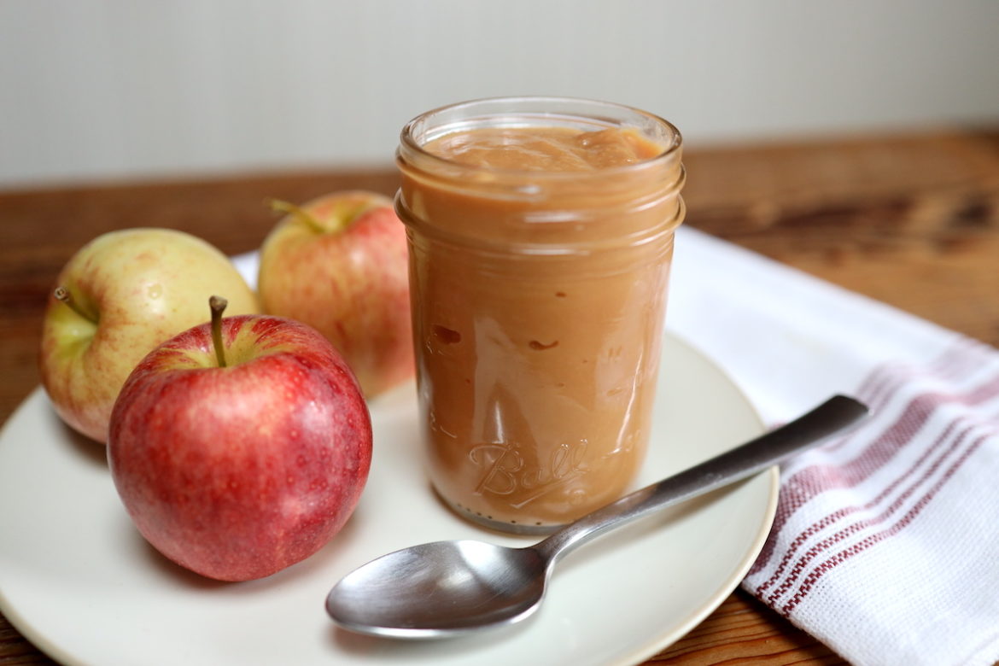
<question>Grasp planning: width of the red apple located at x=240, y=446, in cm? Just the number.</question>
<answer>6.3</answer>
<question>length the jar rim please
(in cm) Just the number.</question>
<answer>7.4</answer>
<question>How long is it, the glass mason jar, in cm? Just the number.</question>
<answer>10.6</answer>
<question>From where this photo was taken, how far away is the glass mason jar, in cm? Just the number.</question>
<answer>29.5</answer>
<question>What's the minimum gripper opening that fits around the glass mason jar, in cm? Just the number.</question>
<answer>6.1</answer>
<question>what depth is the jar rim at
(in cm) Just the number.</question>
<answer>33.8</answer>
